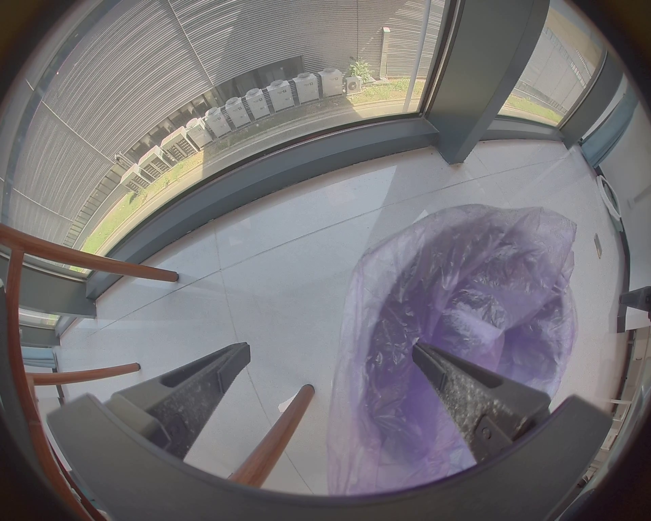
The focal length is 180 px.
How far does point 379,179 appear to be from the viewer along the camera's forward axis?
37.3 cm

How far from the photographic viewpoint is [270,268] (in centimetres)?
34.8

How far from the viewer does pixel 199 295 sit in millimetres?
349

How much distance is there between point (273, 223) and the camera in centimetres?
37.0

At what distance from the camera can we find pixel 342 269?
33.5 centimetres

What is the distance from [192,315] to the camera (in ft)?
1.116

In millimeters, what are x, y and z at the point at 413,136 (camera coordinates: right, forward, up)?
(215, 345, 301)

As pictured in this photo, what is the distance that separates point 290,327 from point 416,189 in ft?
1.322

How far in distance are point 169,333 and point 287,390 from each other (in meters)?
0.329

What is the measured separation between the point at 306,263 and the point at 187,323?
32.1 centimetres

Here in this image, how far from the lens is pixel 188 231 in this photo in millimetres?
378

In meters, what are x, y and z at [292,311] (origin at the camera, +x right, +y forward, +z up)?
(-0.062, 0.326, -0.095)

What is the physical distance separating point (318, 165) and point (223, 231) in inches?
10.43

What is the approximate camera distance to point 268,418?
10.91 inches

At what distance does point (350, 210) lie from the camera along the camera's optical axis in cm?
36.2

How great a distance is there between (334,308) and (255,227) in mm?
241

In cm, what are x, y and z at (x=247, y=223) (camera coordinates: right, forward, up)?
(-17.7, 37.7, 8.6)

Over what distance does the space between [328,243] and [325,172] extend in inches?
6.83
